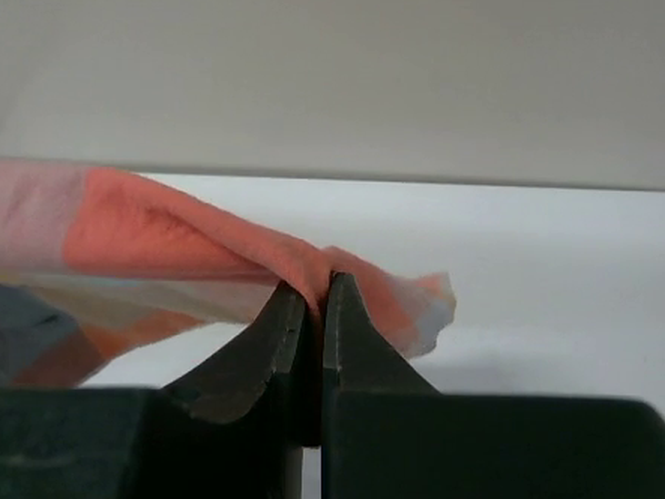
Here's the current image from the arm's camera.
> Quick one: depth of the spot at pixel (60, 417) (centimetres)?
3.4
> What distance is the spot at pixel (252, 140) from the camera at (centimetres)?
73.2
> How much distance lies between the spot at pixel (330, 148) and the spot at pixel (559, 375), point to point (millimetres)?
361
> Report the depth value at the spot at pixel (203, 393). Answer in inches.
3.0
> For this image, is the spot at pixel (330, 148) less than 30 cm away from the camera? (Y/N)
N
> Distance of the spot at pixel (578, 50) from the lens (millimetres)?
520
